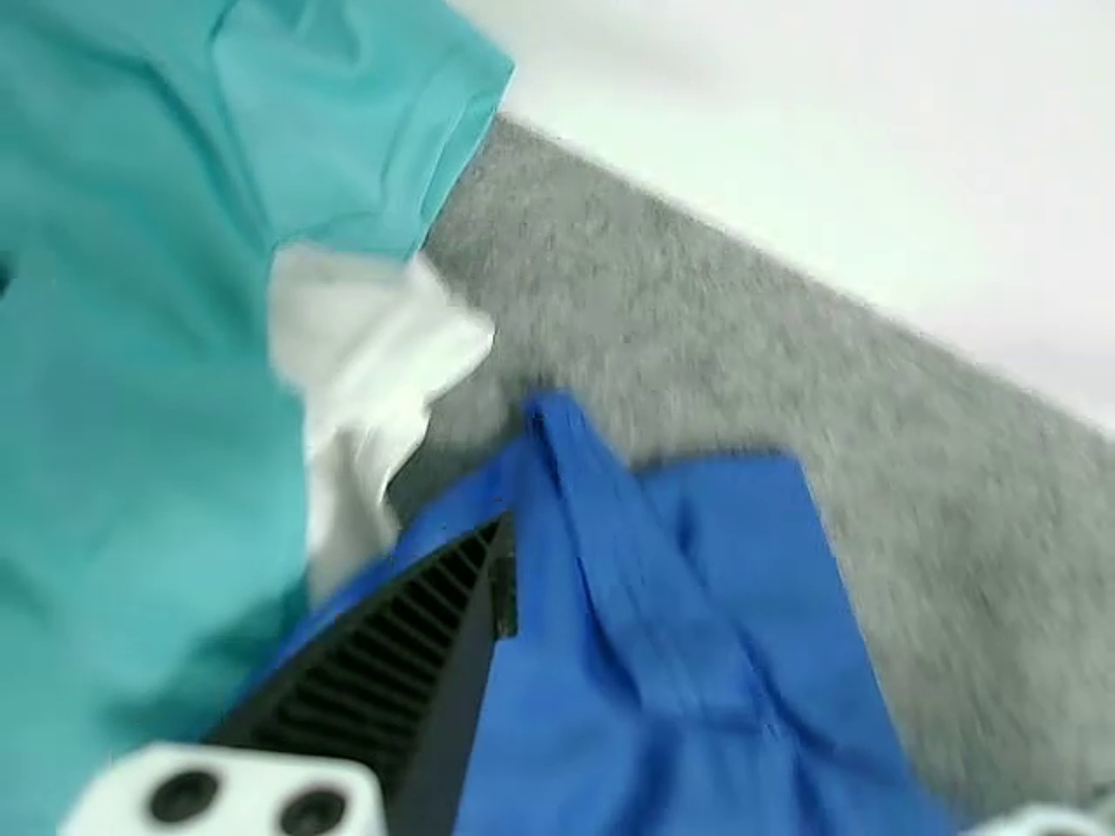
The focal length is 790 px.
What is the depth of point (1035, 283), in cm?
28.7
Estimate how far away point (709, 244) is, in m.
0.26
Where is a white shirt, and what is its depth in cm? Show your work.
Position in the image: (364, 382)
Endpoints: (380, 258), (380, 552)
Apparent span = 552 - 258 = 294 px
Actual span ≈ 8.7 cm
Distance from the camera = focal length * actual span / apparent span = 790 * 8.7 / 294 = 23.4 cm
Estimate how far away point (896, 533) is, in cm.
25.9
